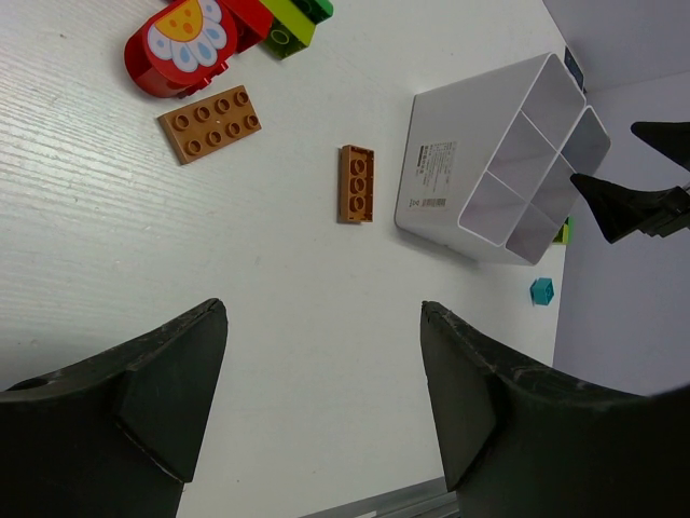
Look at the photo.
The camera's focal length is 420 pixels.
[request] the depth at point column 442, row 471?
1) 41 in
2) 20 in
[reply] 2
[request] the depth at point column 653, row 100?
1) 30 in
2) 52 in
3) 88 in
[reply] 1
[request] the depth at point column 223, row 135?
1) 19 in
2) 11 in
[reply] 2
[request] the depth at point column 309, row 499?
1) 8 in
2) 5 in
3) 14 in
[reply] 3
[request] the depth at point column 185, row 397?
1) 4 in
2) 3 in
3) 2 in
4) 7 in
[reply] 1
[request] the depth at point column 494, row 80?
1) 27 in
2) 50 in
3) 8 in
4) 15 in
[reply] 4
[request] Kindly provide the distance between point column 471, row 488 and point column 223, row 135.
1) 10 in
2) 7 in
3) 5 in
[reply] 1
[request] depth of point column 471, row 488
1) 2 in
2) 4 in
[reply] 2
